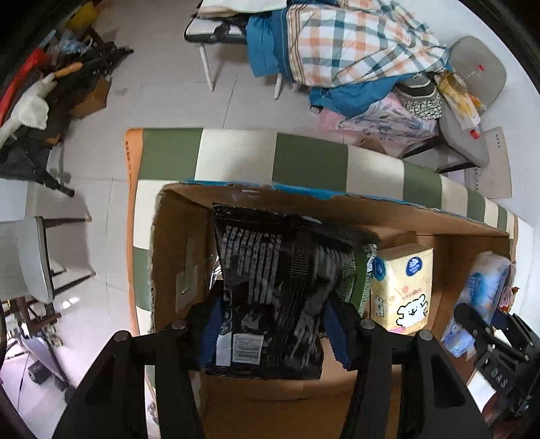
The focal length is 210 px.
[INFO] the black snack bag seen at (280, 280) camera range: 104 mm
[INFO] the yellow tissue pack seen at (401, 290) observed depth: 161 mm
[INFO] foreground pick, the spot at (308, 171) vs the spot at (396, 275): the spot at (396, 275)
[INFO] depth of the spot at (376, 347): 60 mm
